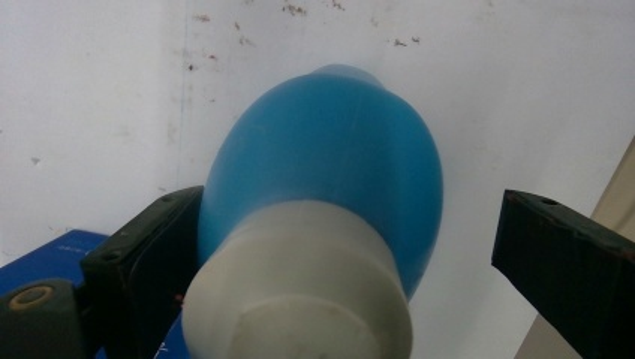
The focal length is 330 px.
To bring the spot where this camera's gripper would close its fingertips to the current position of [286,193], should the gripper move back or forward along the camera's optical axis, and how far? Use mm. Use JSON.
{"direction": "back", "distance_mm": 36}

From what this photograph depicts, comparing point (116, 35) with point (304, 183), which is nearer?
point (304, 183)

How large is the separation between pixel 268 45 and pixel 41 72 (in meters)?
0.153

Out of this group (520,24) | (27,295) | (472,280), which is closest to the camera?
(27,295)

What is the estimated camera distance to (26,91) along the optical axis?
0.218 meters

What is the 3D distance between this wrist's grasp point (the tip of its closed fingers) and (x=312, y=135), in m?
0.037

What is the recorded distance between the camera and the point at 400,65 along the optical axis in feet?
0.673

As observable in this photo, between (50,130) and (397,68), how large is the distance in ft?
0.792

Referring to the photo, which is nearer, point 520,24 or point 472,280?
point 520,24

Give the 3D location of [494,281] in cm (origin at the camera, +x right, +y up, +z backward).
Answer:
(14.6, -8.4, -26.6)

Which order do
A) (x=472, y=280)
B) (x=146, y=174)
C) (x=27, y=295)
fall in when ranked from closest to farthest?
(x=27, y=295)
(x=146, y=174)
(x=472, y=280)

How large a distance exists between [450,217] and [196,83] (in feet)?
0.673

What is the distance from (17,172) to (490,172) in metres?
0.341

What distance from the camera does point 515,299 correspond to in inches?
10.68

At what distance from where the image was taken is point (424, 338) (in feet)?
0.936

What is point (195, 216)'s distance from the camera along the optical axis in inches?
3.55

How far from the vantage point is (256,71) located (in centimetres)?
20.9

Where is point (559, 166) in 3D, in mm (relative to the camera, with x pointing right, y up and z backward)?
(169, 9, -227)

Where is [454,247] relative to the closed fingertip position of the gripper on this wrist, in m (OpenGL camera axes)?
(0.098, -0.046, -0.142)

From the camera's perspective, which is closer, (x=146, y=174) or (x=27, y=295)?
(x=27, y=295)

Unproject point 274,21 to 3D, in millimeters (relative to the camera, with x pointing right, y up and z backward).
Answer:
(-27, 98, -200)

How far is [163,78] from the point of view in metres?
0.213

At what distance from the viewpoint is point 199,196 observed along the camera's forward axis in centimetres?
9.3

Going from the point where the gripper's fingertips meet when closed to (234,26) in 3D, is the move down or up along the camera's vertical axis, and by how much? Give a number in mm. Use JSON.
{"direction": "up", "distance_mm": 104}

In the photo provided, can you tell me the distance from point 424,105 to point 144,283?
7.60 inches

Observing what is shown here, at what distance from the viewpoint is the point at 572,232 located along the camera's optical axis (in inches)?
2.73

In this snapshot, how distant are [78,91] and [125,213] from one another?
0.090 meters
